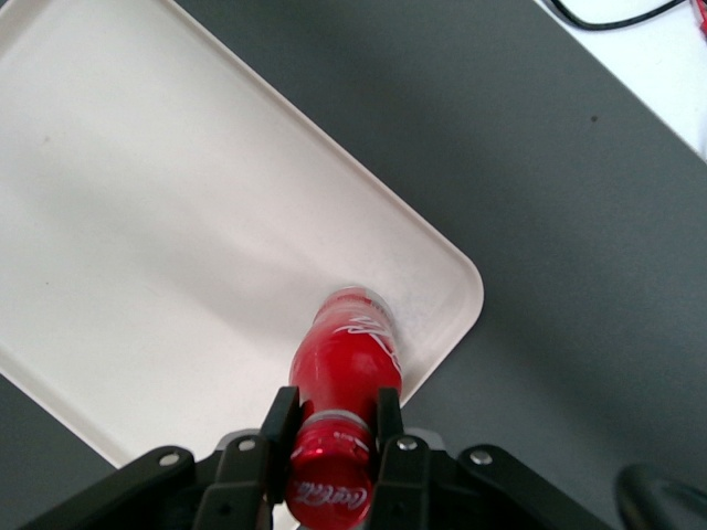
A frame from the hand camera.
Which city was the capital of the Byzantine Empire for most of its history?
Constantinople was the capital of the Byzantine Empire for most of its history.
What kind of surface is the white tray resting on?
A plain dark grey surface
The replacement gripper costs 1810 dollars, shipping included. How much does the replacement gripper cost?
1810 dollars
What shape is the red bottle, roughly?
Roughly cylindrical
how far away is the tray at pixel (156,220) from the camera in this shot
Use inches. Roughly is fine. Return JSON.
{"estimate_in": 12}
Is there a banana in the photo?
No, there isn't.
